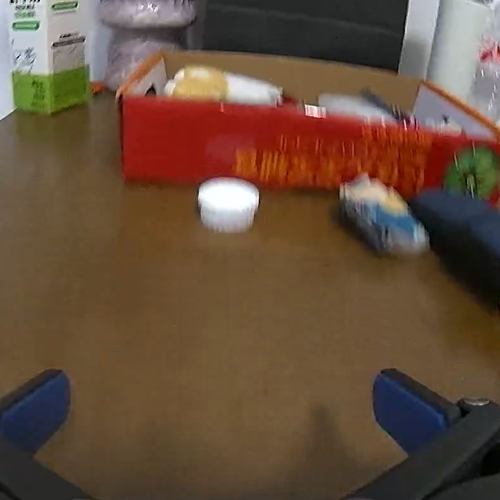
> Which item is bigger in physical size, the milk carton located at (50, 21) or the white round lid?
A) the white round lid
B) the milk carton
B
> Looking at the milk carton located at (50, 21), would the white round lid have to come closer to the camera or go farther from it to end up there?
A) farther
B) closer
A
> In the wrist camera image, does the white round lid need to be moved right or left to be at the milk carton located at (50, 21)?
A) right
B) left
B
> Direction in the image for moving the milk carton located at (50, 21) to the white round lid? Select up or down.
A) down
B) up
A
